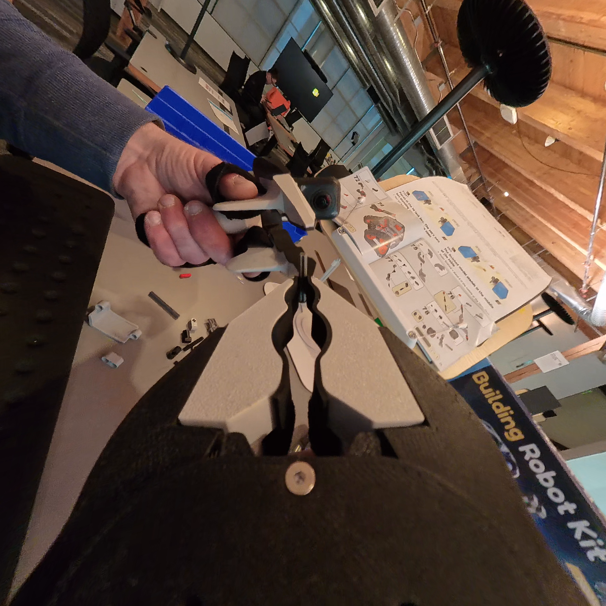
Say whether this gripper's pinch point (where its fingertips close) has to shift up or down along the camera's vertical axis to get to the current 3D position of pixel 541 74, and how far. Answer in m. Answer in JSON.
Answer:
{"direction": "up", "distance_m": 0.680}

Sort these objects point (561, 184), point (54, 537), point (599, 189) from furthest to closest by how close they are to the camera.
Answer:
point (561, 184), point (599, 189), point (54, 537)

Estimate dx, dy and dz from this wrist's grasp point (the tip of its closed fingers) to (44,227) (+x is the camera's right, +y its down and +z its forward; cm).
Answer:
(-24.7, -5.7, 9.0)

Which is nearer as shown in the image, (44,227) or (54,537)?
(54,537)

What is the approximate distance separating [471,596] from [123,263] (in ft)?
1.211

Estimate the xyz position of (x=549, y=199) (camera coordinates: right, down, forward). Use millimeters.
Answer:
(4404, -1854, 4534)

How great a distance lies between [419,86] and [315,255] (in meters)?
5.431

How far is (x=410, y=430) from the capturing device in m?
0.062

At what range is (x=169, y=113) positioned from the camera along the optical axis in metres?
0.463

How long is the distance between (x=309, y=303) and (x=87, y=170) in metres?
0.244

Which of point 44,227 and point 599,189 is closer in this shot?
point 44,227

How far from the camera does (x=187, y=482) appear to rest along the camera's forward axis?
0.160ft

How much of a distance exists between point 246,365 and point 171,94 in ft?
1.882

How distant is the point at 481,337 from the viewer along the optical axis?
0.374 m

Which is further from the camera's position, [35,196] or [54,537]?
[35,196]

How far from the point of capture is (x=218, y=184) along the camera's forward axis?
180 millimetres

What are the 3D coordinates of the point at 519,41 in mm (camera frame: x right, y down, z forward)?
(638, -773, 751)

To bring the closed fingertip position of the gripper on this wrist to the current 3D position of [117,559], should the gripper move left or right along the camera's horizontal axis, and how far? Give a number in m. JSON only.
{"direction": "left", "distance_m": 0.030}

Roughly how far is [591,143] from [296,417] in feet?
13.968

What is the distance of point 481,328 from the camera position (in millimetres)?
378

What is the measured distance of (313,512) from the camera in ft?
0.148

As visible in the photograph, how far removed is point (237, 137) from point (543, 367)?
21.198 ft

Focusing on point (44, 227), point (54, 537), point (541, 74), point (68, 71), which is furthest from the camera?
point (541, 74)

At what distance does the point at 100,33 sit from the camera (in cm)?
143.9

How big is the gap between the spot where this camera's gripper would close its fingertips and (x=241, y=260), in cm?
6.8

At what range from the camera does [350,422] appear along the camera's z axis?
0.067 metres

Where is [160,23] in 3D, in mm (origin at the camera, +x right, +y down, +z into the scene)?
(-2297, -4500, 4098)
